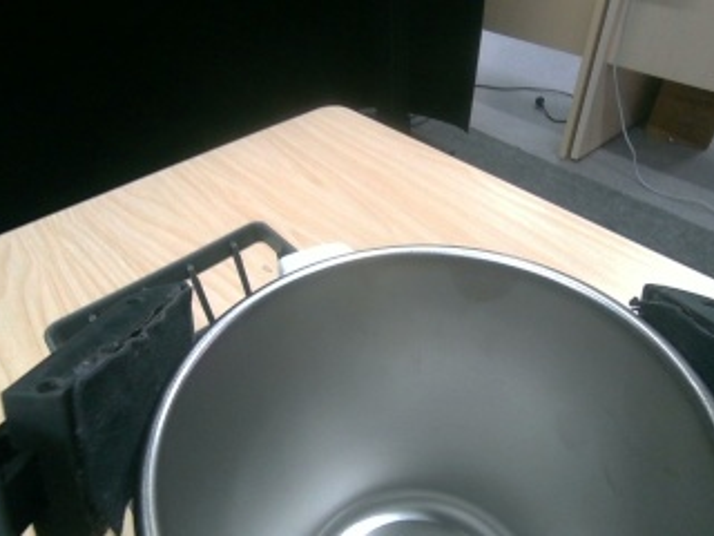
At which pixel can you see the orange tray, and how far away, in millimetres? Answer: The camera can't see the orange tray from here.
